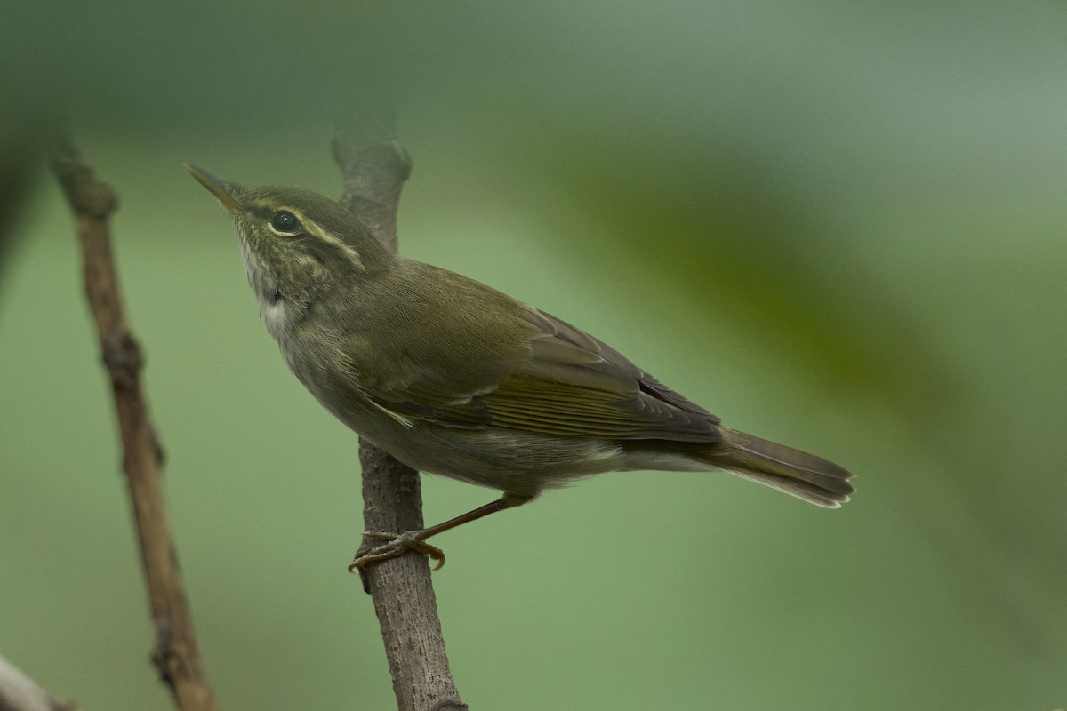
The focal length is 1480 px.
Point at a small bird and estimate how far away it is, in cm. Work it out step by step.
Position in the image: (474, 373)
Edges: (186, 165), (837, 507)
Span in the image = √((837 − 186)² + (507 − 165)²) = 735 px
Actual span ≈ 12.0 cm
Distance from the camera = focal length × actual span ÷ span in the image = 1480 × 12.0 ÷ 735 = 24.2 cm
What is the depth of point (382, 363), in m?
0.237
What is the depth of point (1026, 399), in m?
0.115
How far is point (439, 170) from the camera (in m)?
0.116
